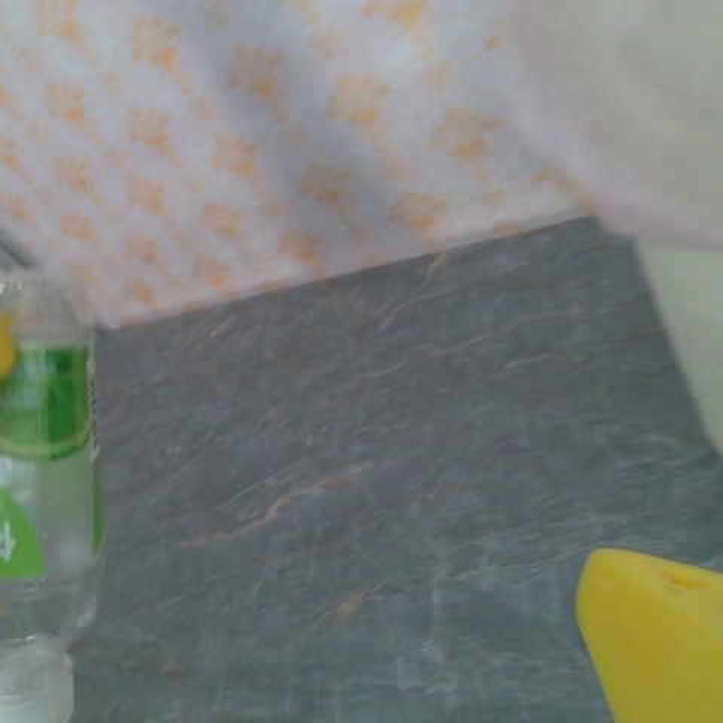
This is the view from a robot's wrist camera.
Question: Along the viewing direction, how far away is the bottle at (3, 488)?
Answer: 181mm

Question: The bottle at (3, 488), relative to the gripper: left side or right side?
Answer: left

